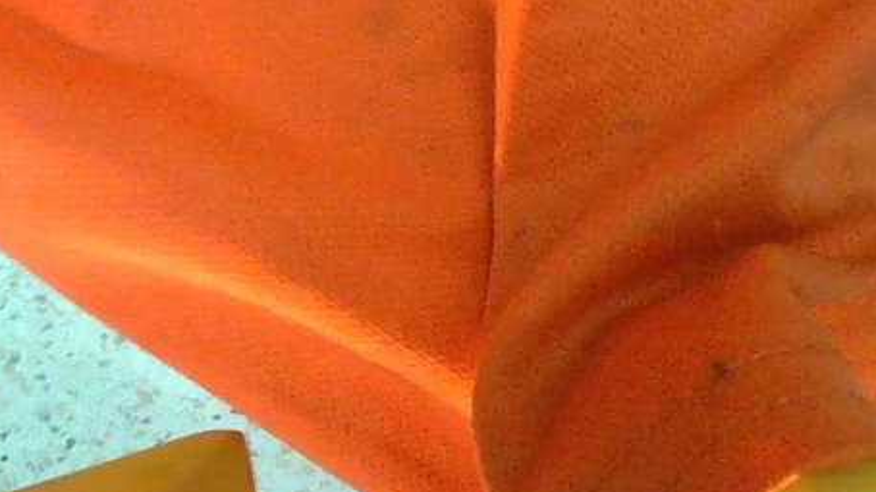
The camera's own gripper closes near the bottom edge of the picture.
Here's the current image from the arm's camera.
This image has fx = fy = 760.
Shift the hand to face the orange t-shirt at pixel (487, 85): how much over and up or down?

Left: 0 mm, then up: 28 mm

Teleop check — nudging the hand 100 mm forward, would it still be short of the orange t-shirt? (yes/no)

No

